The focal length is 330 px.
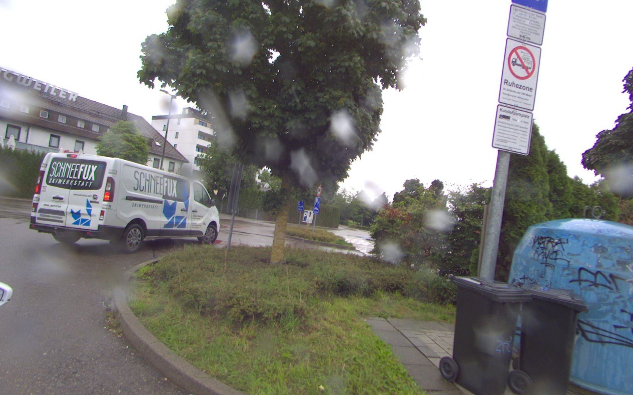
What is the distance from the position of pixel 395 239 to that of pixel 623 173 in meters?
6.54

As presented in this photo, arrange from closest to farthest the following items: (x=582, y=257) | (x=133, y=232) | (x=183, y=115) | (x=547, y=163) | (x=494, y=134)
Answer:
1. (x=582, y=257)
2. (x=494, y=134)
3. (x=547, y=163)
4. (x=133, y=232)
5. (x=183, y=115)

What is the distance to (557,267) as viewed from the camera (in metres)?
3.26

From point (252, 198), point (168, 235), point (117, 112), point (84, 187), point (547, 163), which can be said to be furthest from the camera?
point (117, 112)

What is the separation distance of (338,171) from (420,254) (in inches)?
150

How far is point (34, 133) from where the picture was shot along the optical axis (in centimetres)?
3802

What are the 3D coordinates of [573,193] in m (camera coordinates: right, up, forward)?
(3.89, 0.19, 4.95)

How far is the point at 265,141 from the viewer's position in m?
5.34

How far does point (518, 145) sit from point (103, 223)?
289 inches

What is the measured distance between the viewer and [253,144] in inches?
212

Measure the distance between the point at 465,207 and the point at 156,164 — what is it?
52459 millimetres

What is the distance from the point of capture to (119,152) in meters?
25.1

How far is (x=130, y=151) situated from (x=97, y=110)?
28.8 m

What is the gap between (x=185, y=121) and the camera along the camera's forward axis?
247 ft

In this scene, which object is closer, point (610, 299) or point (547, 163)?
point (610, 299)

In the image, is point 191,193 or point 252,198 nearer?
point 191,193

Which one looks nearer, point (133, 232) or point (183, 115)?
point (133, 232)

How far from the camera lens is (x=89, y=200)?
643 cm

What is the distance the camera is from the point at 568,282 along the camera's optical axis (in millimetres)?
3172

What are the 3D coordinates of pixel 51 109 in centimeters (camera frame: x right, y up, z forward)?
(-3259, 1147, 3985)

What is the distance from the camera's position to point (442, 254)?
764 cm

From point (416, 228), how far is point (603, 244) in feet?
17.0

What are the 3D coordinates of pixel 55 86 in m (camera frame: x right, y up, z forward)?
(-33.73, 14.80, 41.74)
